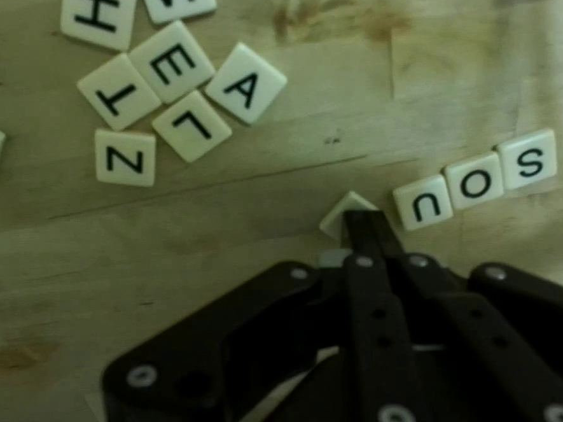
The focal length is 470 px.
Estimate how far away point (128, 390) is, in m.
0.082
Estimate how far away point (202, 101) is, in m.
0.144
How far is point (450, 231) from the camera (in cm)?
18.1
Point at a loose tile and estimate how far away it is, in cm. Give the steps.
Location: (186, 139)
Edge pixels: (173, 105), (209, 149)
Size in pixels = √((209 - 173)² + (149 - 105)²) = 57 px
Actual size ≈ 1.8 cm
Depth = focal length × actual size / size in pixels = 470 × 1.8 / 57 = 14.8 cm
